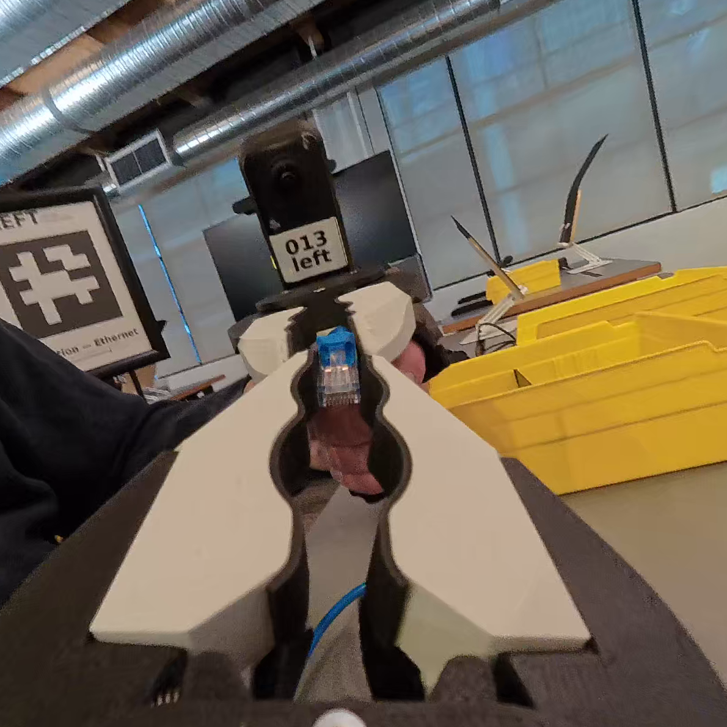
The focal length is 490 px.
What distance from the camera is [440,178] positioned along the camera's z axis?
201.06 inches

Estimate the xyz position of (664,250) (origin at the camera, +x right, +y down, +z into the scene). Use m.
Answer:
(2.689, -0.972, 4.733)

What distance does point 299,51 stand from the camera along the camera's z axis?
4.678 metres

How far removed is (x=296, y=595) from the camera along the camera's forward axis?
0.072m

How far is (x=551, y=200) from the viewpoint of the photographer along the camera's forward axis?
194.22 inches

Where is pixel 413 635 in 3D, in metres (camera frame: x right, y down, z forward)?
(0.007, 0.040, 0.068)

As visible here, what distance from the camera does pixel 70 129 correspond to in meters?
3.748

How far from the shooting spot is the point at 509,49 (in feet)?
15.782

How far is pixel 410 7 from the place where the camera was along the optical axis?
4508mm

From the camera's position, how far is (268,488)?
84 mm

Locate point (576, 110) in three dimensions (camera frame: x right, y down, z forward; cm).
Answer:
(188.0, -222.8, 477.8)

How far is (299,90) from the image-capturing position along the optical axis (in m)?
4.512
